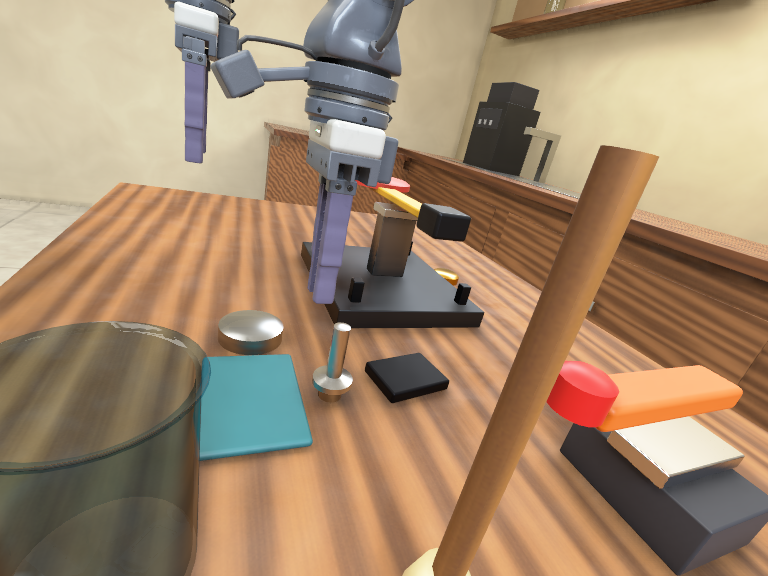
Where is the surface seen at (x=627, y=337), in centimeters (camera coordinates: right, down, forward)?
(87.9, 17.9, 137.0)

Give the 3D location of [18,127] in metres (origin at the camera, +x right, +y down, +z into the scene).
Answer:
(-2.560, -1.124, 2.657)

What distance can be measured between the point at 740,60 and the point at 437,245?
1.959 m

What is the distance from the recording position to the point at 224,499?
0.265m

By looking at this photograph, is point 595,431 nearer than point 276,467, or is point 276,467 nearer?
point 276,467

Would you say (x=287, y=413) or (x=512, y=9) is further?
(x=512, y=9)

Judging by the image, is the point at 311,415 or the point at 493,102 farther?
the point at 493,102

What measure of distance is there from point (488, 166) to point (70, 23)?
2.935 m

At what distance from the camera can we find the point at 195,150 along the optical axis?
41.9 cm

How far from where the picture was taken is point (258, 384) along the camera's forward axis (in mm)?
367

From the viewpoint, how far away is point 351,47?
0.247 metres

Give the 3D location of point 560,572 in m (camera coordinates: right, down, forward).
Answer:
(0.124, 0.200, 0.267)

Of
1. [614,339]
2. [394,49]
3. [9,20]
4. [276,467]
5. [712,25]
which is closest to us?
[394,49]

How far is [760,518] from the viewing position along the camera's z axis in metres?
0.295

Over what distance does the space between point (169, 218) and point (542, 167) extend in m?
2.199

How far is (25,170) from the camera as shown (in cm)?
277.0

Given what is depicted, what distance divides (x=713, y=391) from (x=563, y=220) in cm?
152.3

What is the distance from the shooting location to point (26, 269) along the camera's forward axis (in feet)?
1.596

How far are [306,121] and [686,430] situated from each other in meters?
3.474

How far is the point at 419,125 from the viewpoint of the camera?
3.660 m

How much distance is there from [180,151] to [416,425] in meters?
3.398

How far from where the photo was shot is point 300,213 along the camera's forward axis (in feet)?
3.423

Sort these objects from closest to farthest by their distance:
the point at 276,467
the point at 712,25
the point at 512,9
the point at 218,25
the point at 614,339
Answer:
the point at 276,467 → the point at 218,25 → the point at 614,339 → the point at 712,25 → the point at 512,9
